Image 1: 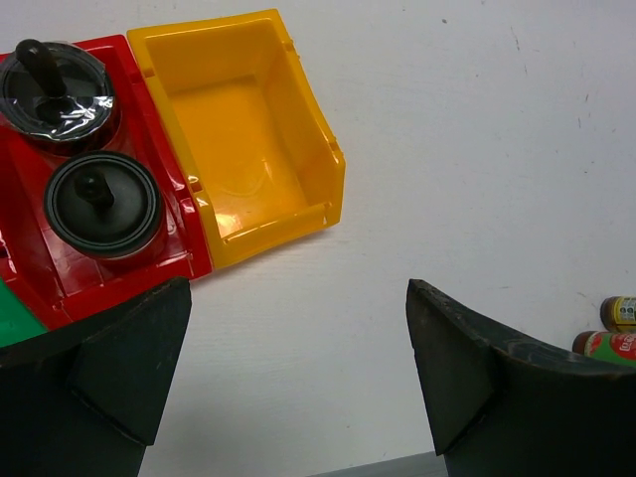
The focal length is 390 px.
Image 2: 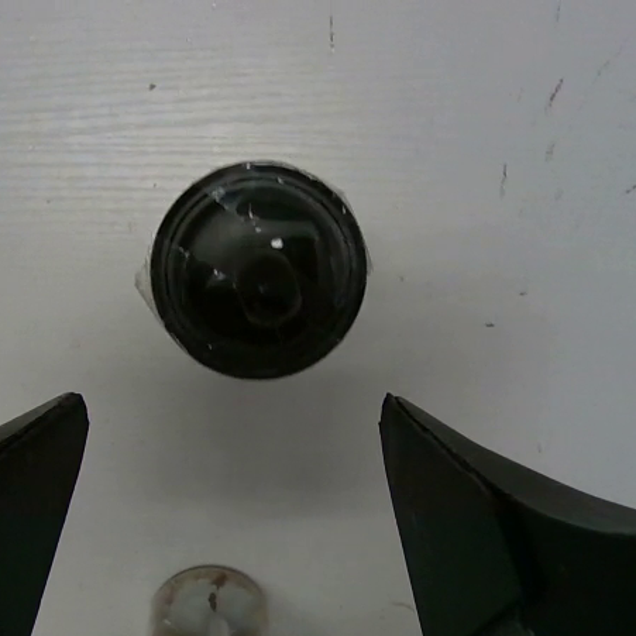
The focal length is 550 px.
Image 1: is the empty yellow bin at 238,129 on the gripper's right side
no
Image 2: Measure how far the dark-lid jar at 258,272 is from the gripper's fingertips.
Distance is 1.8 in.
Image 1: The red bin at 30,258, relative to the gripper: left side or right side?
Left, I think.
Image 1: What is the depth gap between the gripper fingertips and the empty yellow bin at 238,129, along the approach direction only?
9.1 in from the fingertips.
